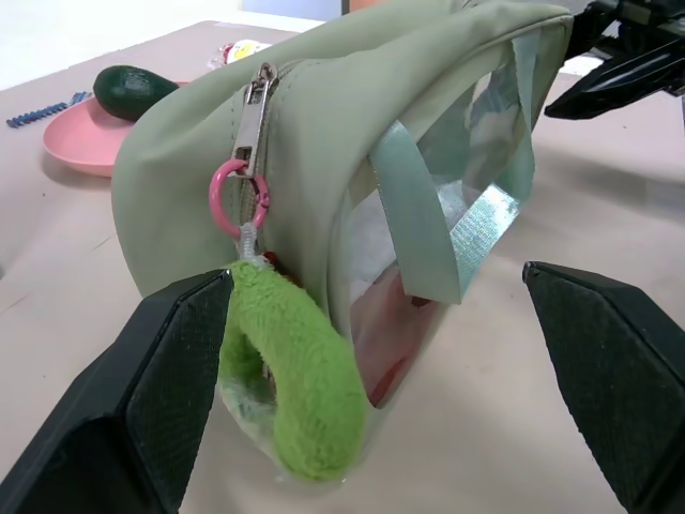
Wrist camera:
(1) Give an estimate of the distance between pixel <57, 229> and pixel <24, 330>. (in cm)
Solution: 10.1 centimeters
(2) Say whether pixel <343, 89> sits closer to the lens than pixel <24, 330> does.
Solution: yes
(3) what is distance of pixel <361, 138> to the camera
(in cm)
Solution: 12.1 centimeters
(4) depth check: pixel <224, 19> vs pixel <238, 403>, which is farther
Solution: pixel <224, 19>
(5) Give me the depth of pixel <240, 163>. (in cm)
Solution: 11.9 centimeters
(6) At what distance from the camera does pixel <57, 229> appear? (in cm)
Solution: 32.4 centimeters
